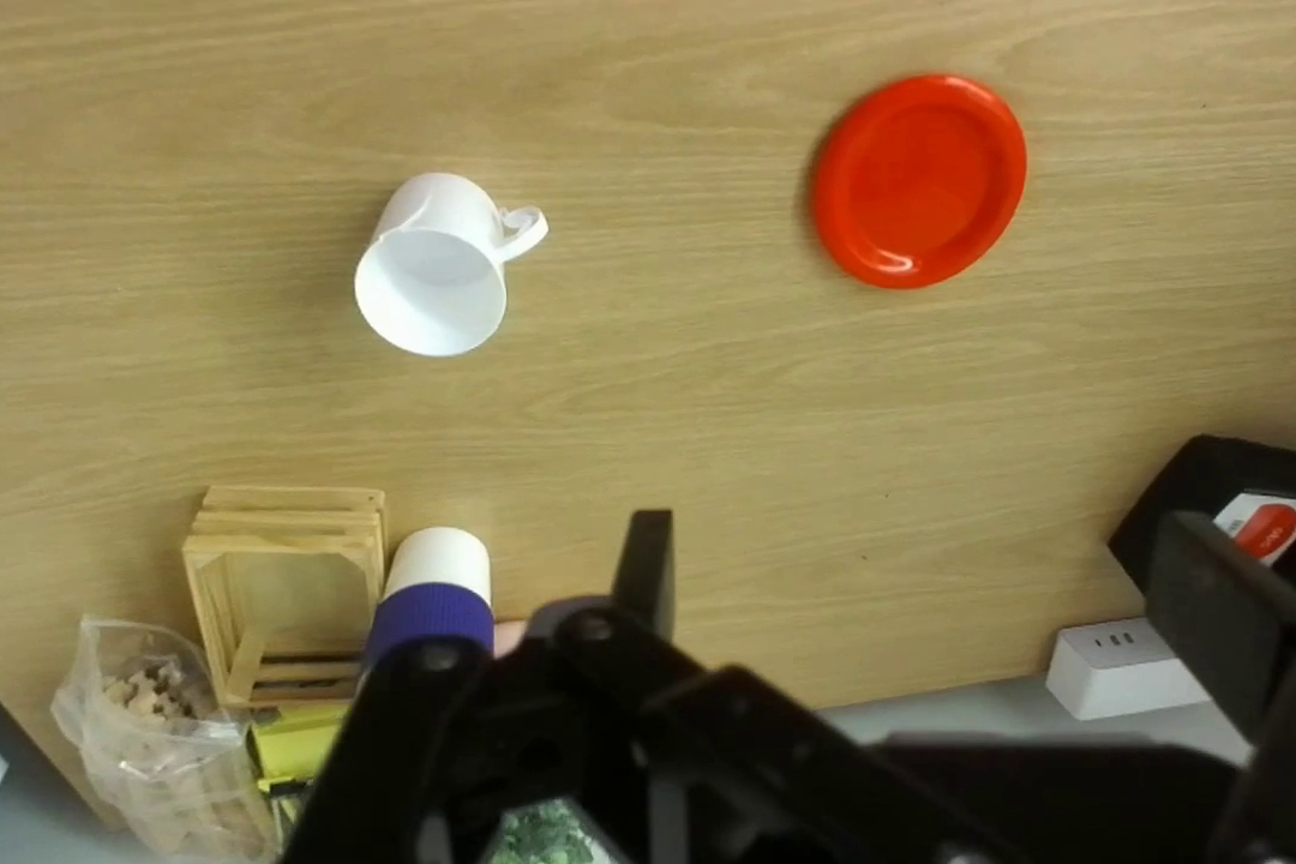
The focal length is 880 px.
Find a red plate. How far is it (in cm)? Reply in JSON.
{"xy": [921, 180], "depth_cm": 53.5}
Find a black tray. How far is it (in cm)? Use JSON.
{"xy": [1235, 466], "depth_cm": 71.1}
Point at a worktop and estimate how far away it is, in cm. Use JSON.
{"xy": [706, 408], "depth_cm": 61.5}
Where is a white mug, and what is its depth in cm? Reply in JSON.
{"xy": [436, 257], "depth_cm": 44.3}
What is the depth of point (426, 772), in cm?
8.8
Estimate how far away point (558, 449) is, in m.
0.613
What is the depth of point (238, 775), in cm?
71.5
